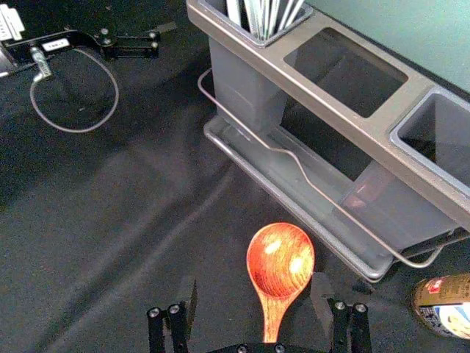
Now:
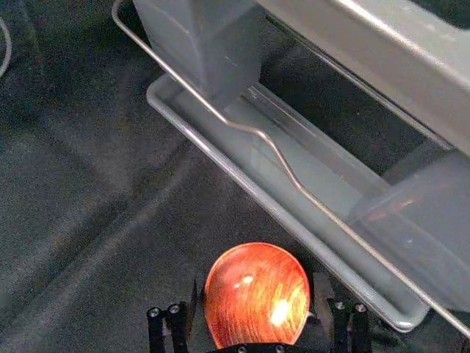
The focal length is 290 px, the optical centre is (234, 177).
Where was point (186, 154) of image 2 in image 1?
[229, 170]
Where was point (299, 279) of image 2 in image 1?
[308, 246]
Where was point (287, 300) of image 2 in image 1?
[300, 258]
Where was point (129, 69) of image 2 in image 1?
[188, 113]
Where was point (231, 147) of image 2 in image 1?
[260, 165]
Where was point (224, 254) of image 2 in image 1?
[259, 231]
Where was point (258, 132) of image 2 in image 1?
[288, 151]
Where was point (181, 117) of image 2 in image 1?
[226, 145]
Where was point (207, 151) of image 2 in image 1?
[246, 167]
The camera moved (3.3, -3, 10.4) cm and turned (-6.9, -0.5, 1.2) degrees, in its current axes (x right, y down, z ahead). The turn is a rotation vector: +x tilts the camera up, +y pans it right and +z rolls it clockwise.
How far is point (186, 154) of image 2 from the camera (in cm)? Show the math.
Same point in image 1: (229, 170)
Lens distortion: small
Corrected for the turn = (229, 170) rotated by (6.9, 0.5, -1.2) degrees = (231, 135)
Shift in x = 231 - 186 = 45 px
Pixels from centre = 231 - 234 = -3 px
Depth = (focal length × move right - pixels from centre × move ahead) / shift = (290 × 3.3 - (-3) × 10.4) / 45 = (957 - (-31.2)) / 45 = 988.2 / 45 = 22.0 cm
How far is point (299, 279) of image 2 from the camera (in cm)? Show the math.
Same point in image 1: (308, 246)
Lens distortion: small
Corrected for the turn = (308, 246) rotated by (6.9, 0.5, -1.2) degrees = (310, 209)
Shift in y = 209 - 279 = -70 px
Pixels from centre = 209 - 177 = 32 px
Depth = (focal length × move down - pixels from centre × move ahead) / shift = (290 × (-3) - 32 × 10.4) / (-70) = (-870 - 332.8) / (-70) = -1202.8 / (-70) = 17.2 cm
